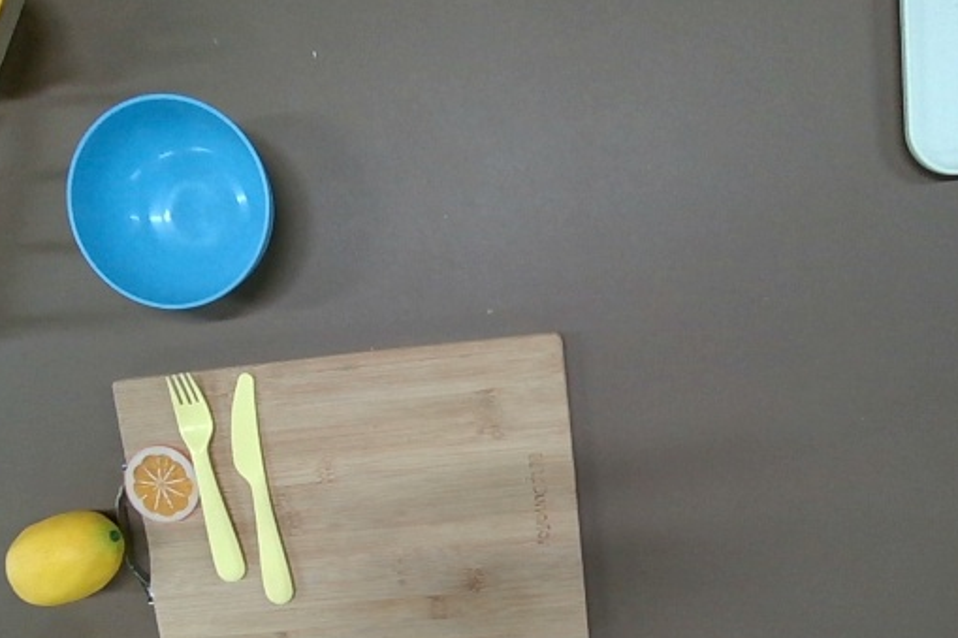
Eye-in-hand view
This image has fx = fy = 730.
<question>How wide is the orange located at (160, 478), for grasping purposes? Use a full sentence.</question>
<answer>The estimated width of the orange located at (160, 478) is 5.5 cm.</answer>
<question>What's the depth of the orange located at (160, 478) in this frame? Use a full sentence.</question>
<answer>In this image, the depth of the orange located at (160, 478) is roughly 53.9 cm.</answer>
